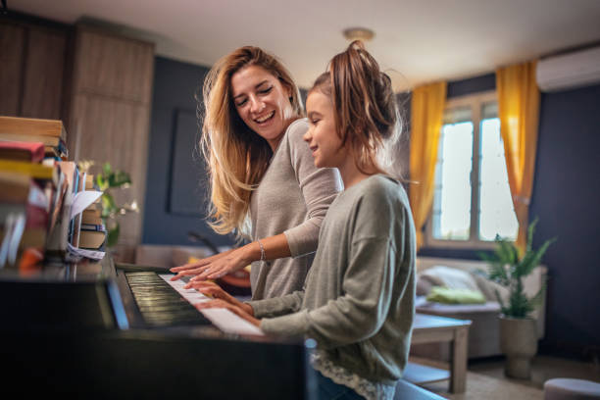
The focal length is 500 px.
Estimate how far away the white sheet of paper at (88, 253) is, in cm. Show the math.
Edge pixels: (66, 248), (104, 257)
Actual size ~ 8.4 cm
Size in pixels = sqrt((104 - 66)**2 + (257 - 248)**2) = 39 px
Distance from the camera = focal length * actual size / size in pixels = 500 * 8.4 / 39 = 107.7 cm
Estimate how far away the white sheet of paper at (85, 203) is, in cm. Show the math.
Edge pixels: (70, 217), (102, 192)
Actual size ~ 8.4 cm
Size in pixels = sqrt((102 - 70)**2 + (217 - 192)**2) = 41 px
Distance from the camera = focal length * actual size / size in pixels = 500 * 8.4 / 41 = 102.4 cm
